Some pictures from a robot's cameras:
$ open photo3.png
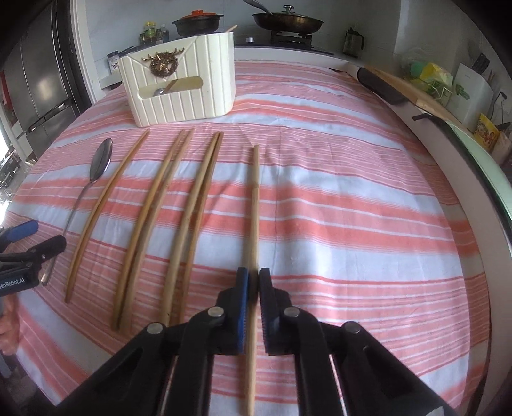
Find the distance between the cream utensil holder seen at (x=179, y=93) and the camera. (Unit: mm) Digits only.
207
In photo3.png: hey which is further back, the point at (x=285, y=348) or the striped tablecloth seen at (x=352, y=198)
striped tablecloth seen at (x=352, y=198)
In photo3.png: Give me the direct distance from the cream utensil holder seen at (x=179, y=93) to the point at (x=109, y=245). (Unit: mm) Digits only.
204
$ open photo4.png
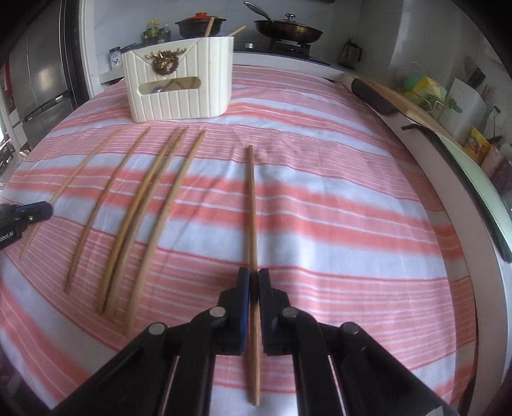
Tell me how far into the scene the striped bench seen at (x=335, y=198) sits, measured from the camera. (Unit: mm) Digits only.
174
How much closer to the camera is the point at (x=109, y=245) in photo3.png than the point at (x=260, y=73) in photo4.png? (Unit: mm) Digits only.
325
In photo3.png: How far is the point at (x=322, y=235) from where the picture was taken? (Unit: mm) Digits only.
140
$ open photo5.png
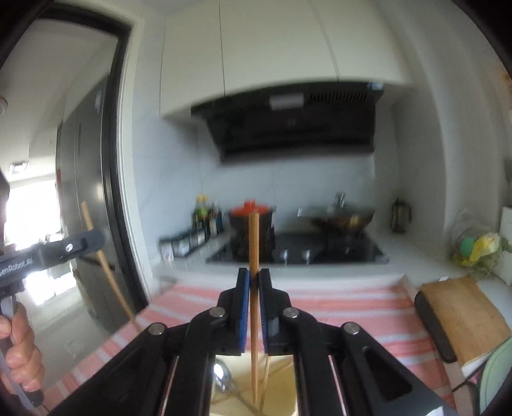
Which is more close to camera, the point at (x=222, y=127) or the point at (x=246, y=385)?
point at (x=246, y=385)
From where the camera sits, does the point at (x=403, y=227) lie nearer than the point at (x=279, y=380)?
No
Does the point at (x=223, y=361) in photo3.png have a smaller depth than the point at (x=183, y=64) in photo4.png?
Yes
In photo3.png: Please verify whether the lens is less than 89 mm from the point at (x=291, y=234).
No
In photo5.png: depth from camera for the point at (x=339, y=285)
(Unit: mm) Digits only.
565
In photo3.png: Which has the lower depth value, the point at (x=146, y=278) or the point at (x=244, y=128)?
point at (x=146, y=278)
